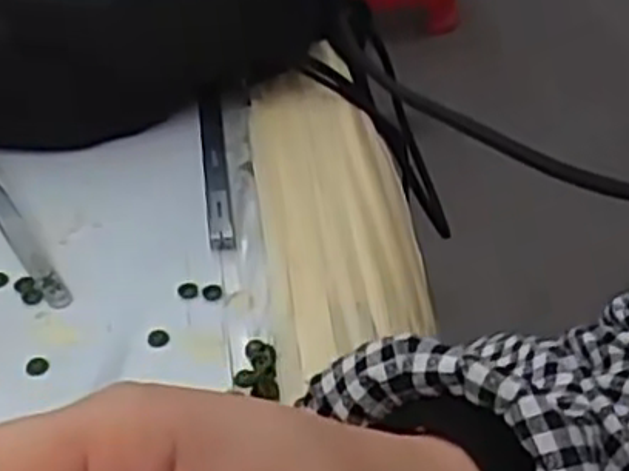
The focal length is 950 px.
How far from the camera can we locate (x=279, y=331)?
37.8 cm

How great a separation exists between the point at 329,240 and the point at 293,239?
0.71 inches

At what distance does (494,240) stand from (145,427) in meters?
1.31

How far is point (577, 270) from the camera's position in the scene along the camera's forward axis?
5.028ft

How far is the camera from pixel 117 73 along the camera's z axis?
49.8 cm

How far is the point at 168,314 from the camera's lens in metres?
0.39

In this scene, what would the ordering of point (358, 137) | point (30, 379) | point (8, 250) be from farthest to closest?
point (358, 137)
point (8, 250)
point (30, 379)

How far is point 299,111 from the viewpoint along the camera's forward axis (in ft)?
1.61

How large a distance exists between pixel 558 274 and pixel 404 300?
47.37 inches

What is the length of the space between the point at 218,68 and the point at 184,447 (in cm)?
34.9

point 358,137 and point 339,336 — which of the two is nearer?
point 339,336

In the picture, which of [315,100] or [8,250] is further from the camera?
[315,100]

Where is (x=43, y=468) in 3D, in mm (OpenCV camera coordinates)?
(-48, 42, 170)

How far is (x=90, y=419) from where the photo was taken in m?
0.18

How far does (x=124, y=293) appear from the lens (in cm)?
40.2

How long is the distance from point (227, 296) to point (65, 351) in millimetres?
68

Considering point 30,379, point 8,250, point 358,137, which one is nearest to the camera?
point 30,379

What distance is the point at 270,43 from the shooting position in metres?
0.51

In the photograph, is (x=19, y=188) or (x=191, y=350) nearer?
(x=191, y=350)

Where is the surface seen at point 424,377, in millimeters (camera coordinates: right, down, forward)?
(30, 39, 254)

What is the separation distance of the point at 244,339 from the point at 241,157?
0.12 meters

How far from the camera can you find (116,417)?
7.04 inches

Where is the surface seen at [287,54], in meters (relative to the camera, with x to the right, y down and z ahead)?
(-0.014, -0.097, 0.518)
